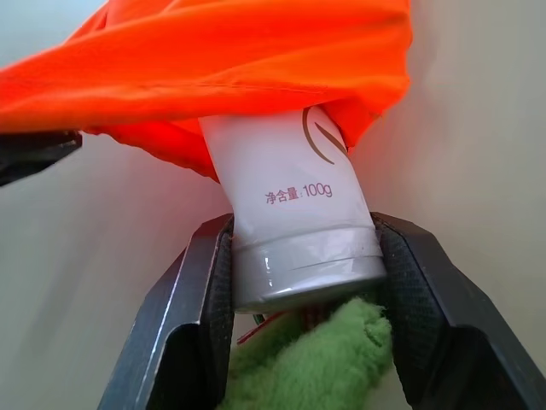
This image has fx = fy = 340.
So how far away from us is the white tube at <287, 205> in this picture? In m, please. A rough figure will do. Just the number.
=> 0.08
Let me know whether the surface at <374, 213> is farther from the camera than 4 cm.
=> Yes
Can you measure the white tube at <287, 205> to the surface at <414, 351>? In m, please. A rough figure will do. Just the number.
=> 0.04
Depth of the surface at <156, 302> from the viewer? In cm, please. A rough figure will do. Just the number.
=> 6
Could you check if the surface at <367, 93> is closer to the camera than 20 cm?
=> Yes
